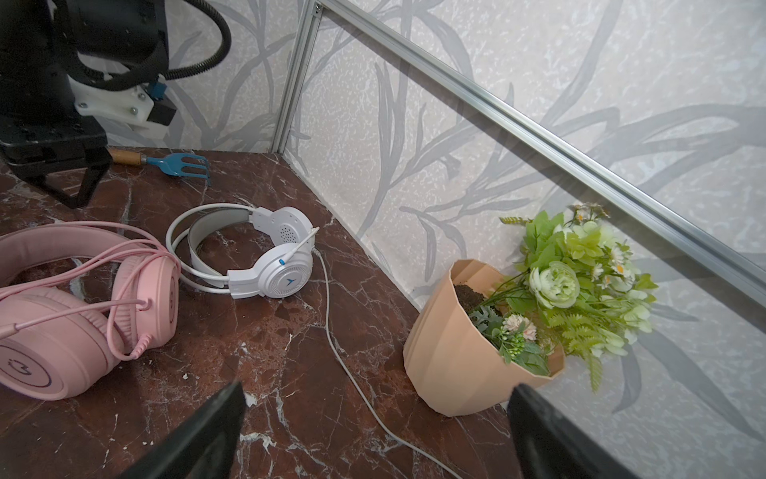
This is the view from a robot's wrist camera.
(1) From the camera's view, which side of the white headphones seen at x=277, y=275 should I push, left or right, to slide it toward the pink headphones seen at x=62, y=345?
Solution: right
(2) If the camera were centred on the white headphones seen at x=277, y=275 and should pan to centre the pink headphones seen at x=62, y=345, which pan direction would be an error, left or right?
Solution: right
